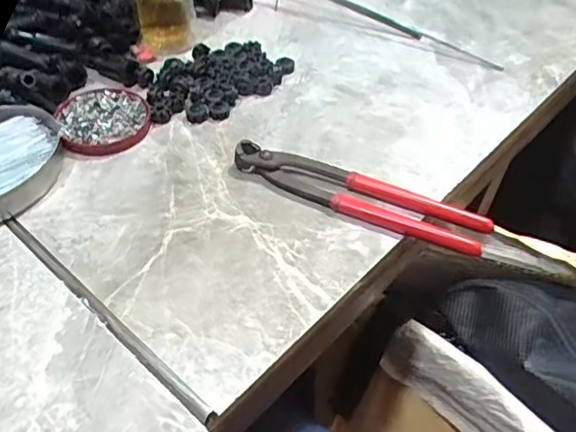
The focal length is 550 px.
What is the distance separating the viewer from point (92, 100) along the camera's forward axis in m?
0.49

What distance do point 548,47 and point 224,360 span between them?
0.46 m

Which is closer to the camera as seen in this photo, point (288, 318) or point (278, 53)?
point (288, 318)

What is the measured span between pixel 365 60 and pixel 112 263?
0.33 m

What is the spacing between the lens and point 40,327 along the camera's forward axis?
34.5 cm

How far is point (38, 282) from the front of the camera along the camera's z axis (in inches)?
14.52

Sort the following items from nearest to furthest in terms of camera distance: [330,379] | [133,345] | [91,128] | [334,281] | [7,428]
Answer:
[7,428] < [133,345] < [334,281] < [91,128] < [330,379]

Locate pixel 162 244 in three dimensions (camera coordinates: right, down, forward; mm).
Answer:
(-91, 21, 396)

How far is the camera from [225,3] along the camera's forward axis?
62.7 cm

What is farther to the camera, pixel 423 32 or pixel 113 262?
pixel 423 32

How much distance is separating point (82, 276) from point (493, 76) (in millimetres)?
417

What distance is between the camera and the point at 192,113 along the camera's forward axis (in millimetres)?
494

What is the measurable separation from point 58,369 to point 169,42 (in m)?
0.38

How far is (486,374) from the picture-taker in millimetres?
560

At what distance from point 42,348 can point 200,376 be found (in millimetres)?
100

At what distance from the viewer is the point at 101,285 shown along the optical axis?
1.213 feet

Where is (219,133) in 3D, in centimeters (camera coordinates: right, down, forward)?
(-6.1, -7.3, 48.7)

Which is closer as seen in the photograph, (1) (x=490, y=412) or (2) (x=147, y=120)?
(2) (x=147, y=120)

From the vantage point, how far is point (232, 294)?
14.48 inches

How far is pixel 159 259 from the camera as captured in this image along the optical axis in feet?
1.27

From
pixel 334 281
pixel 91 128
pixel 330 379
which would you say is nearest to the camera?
pixel 334 281

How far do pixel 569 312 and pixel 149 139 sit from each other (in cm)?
45.0

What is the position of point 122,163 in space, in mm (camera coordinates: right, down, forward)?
(-136, -43, 451)
